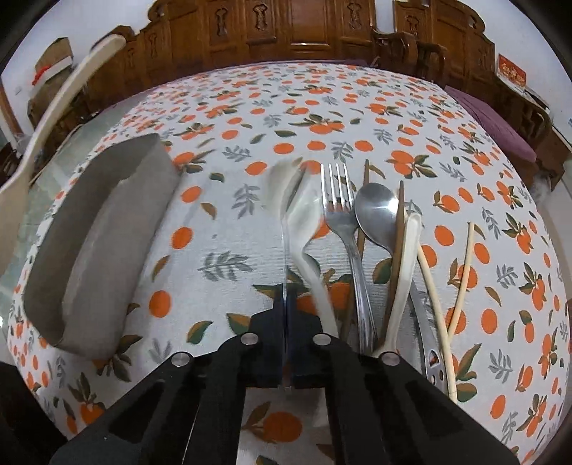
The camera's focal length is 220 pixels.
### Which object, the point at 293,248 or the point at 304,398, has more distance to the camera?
the point at 293,248

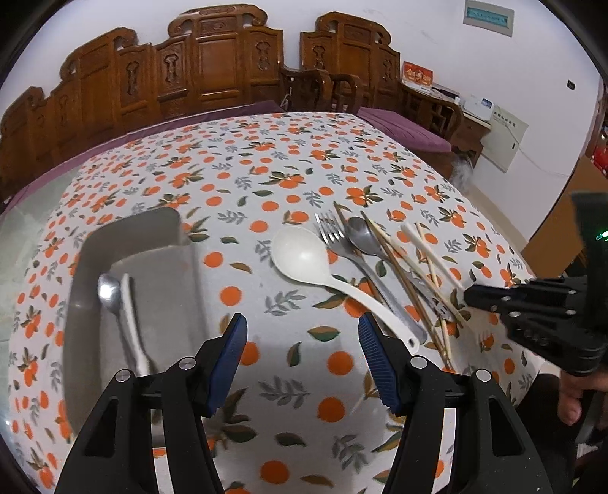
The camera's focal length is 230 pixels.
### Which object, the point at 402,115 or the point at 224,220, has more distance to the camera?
the point at 402,115

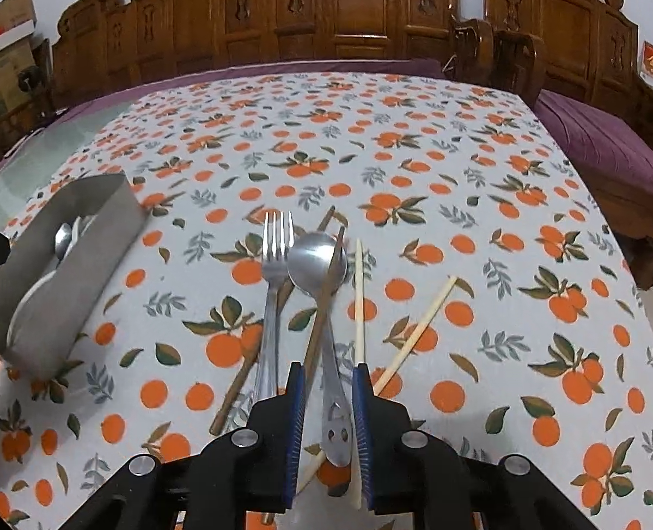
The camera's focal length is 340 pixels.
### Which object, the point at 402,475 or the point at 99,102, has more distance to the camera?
the point at 99,102

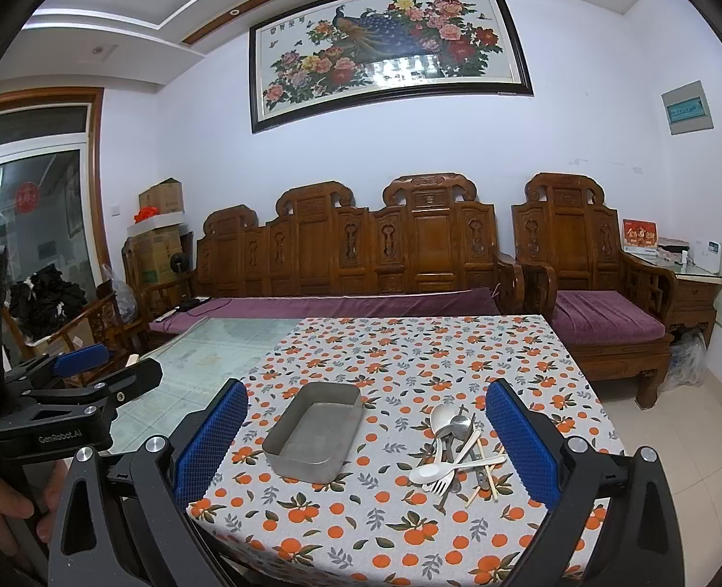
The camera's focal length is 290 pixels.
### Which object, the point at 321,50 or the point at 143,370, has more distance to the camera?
the point at 321,50

